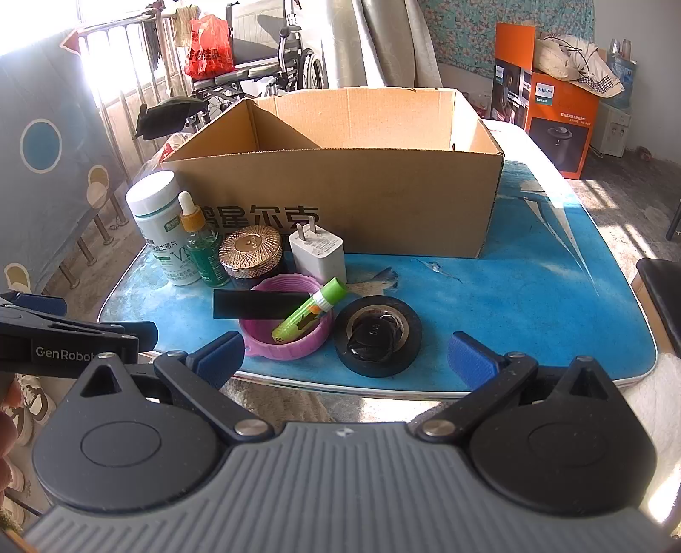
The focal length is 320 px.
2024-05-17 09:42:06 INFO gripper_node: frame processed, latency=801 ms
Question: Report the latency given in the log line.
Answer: 801 ms

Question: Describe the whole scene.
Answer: A blue-topped table holds an open cardboard box with a group of small items in front of it, including bottles, a jar, a white plug and a roll of black tape. A black gripper with blue pads reaches in from the bottom of the view. Behind the table are a wheelchair, a light curtain and an orange box in a sunlit room.

Question: Distance of the white charger plug at pixel (318,253) from the lens in cm?
Answer: 25.5cm.

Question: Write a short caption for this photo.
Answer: Gripper facing a cluttered blue table

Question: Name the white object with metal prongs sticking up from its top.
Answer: A plug-in power adapter

